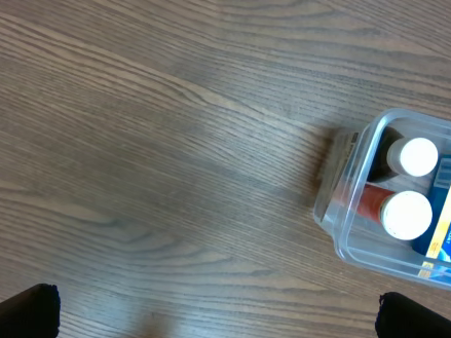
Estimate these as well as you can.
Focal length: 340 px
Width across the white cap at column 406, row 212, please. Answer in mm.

36

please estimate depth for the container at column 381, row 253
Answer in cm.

30.5

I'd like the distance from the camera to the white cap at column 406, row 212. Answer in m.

0.227

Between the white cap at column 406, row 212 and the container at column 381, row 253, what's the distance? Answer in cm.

9.2

